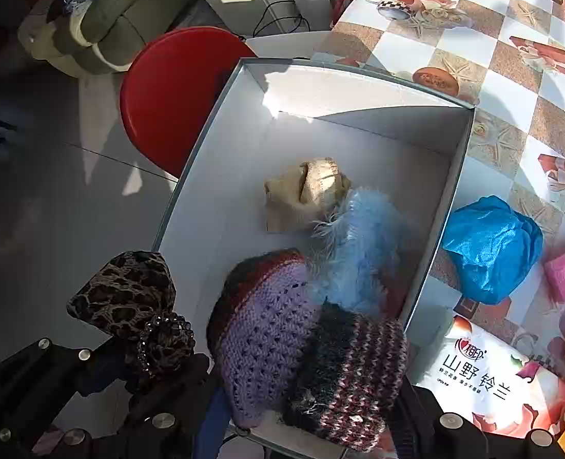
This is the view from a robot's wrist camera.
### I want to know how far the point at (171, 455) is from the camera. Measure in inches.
2.4 in

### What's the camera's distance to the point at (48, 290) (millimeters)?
1306 mm

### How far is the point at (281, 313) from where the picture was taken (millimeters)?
95 mm

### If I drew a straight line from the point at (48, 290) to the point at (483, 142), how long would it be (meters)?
1.806 m

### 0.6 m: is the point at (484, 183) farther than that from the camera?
nope

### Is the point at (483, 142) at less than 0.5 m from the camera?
yep

